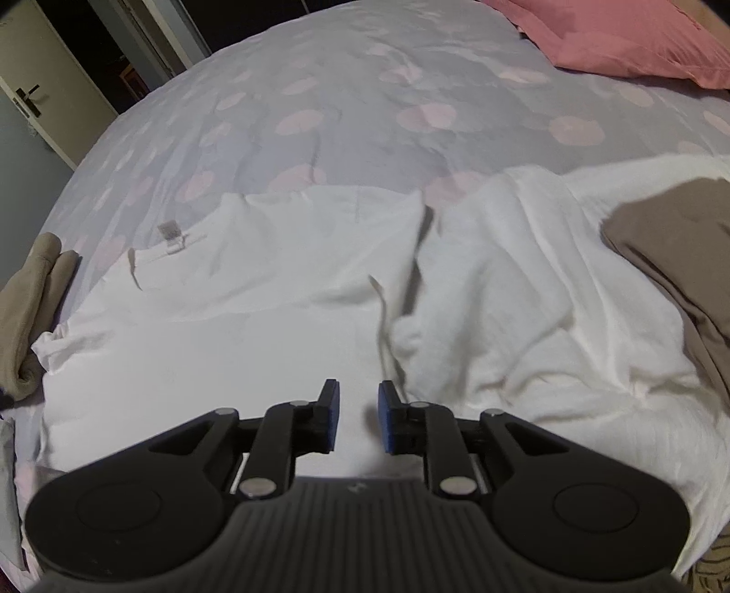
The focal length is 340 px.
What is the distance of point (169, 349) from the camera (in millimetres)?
290

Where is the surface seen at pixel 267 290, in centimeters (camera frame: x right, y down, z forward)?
(-8.2, -1.6, 29.0)

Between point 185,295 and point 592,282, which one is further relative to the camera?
point 185,295

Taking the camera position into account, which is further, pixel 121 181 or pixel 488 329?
pixel 121 181

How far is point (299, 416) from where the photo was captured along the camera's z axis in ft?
0.311

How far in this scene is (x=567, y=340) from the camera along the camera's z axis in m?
0.161

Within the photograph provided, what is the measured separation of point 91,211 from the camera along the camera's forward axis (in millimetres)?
559

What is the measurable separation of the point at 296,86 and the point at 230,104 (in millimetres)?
157

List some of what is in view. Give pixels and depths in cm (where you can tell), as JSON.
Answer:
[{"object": "brown garment", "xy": [675, 246]}, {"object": "crumpled white garment", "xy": [524, 283], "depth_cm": 17.4}, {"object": "beige garment", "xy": [32, 292]}]

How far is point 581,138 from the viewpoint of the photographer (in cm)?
28.1

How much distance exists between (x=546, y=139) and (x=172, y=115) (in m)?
0.829

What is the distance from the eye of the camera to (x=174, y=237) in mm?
360

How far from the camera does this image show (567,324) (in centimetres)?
16.8

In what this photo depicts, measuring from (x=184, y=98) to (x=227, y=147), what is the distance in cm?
51.3

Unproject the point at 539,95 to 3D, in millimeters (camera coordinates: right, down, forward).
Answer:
(229, -277, 334)

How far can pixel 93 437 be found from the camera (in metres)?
0.259

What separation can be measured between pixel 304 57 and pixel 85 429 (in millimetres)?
772

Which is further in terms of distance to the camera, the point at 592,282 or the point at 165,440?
the point at 592,282
